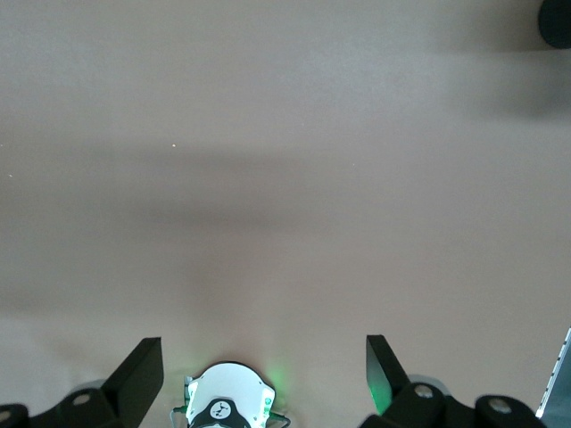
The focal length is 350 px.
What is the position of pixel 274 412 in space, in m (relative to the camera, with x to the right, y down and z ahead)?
(-0.030, 0.447, 0.777)

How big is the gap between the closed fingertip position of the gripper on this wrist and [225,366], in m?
0.633

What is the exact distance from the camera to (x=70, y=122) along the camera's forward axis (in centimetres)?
59.8

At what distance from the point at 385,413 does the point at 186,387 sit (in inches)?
30.59

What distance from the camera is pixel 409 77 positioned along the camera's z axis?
550 millimetres

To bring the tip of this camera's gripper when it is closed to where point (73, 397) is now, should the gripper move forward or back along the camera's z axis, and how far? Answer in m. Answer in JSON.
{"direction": "back", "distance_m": 0.061}

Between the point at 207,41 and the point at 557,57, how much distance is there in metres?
0.546

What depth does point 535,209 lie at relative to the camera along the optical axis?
1.987 ft

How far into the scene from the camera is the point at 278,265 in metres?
0.664

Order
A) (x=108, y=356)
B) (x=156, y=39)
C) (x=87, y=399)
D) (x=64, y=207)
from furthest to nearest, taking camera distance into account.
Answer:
(x=108, y=356) > (x=64, y=207) > (x=156, y=39) > (x=87, y=399)

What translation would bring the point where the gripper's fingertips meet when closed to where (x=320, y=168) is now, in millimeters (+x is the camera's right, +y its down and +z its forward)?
(68, -141, 439)

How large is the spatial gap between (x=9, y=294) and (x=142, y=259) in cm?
31.0

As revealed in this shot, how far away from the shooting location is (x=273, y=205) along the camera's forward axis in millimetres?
627

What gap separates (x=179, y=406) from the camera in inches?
31.01

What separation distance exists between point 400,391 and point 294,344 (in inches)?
25.41

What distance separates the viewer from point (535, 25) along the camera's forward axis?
20.40 inches

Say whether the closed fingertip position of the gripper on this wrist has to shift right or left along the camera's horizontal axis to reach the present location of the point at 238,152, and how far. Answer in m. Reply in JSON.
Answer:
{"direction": "left", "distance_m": 0.074}

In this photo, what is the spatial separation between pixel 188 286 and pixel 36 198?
13.00 inches

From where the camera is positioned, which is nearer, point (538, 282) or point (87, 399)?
point (87, 399)

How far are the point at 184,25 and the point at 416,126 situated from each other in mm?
409

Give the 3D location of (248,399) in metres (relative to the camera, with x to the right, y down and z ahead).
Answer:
(-0.078, 0.366, 0.680)

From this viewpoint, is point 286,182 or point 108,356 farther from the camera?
point 108,356

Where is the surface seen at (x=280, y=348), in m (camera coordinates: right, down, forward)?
(-0.015, 0.279, 0.723)

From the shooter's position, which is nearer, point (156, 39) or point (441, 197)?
point (156, 39)

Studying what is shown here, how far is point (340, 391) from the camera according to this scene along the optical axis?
0.751 metres

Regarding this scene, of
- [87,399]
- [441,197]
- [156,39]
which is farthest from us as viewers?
[441,197]

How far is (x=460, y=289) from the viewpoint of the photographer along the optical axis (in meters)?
0.661
